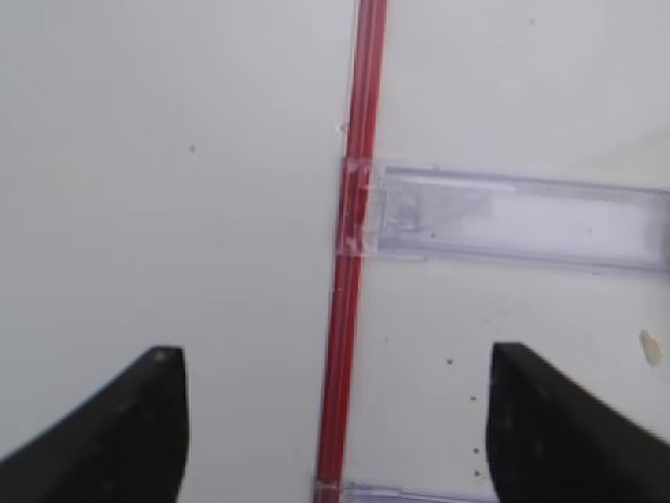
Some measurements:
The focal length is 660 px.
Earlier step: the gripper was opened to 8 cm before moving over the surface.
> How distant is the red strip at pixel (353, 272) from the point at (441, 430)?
7.7 cm
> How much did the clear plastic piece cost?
I can't tell its price from a photo.
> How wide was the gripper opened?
8 cm
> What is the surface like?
It is a plain, pale grey-white surface with a few small dark specks.
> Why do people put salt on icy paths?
Salt lowers the freezing point of water, which helps the ice melt.
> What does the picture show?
A red strip runs down a pale surface, with clear plastic pieces to its right and two dark, blurry gripper tips at the bottom.
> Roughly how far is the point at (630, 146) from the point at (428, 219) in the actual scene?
7.9 cm
